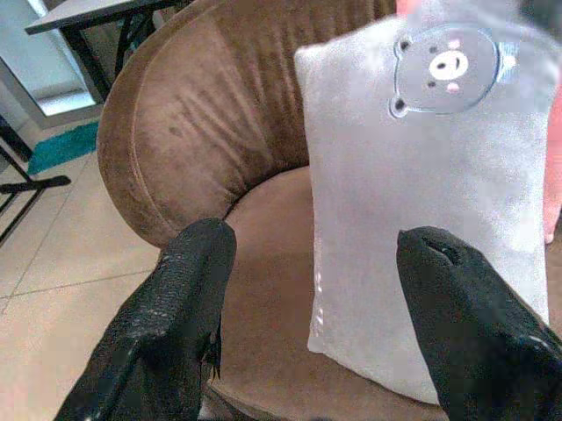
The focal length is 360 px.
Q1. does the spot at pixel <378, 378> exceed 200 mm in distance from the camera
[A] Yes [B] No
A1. A

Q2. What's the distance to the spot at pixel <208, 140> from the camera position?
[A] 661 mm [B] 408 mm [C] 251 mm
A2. A

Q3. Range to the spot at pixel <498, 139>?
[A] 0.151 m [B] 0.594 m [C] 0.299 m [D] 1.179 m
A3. C

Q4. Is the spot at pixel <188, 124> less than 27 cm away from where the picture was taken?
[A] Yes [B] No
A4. B

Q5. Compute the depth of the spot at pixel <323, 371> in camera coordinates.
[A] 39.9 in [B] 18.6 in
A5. B

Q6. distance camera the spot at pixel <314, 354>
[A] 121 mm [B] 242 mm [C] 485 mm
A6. C

